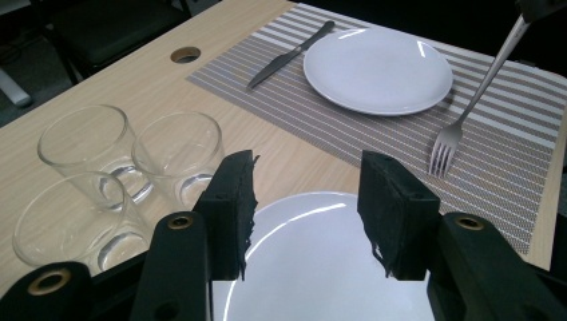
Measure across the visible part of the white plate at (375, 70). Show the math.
Real span ≈ 19.8 cm
Opposite edges: (305, 70), (449, 70)
Span in pixels = 449 - 305 = 144 px
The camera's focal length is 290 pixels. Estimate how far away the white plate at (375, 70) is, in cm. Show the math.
Distance from the camera = focal length · real span / span in pixels = 290 · 19.8 / 144 = 39.9 cm
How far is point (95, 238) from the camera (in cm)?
26.2
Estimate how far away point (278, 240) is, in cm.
26.1
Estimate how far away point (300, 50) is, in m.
0.465
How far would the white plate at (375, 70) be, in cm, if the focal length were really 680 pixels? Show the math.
Distance from the camera = focal length · real span / span in pixels = 680 · 19.8 / 144 = 93.5 cm
